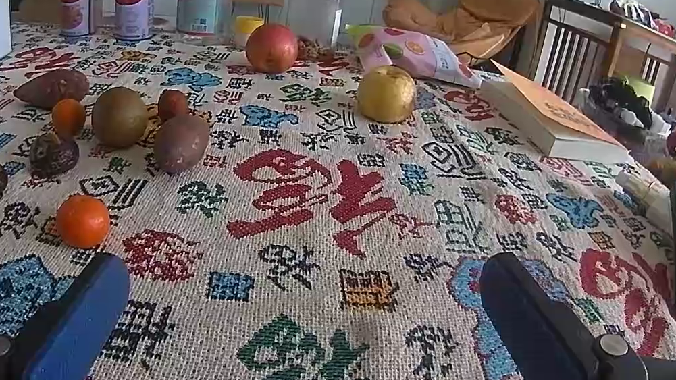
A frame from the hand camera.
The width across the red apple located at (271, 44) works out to 7 centimeters.
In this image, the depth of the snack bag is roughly 59 centimeters.
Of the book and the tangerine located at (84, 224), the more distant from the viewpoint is the book.
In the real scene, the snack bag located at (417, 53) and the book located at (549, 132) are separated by 24 centimeters, point to point.
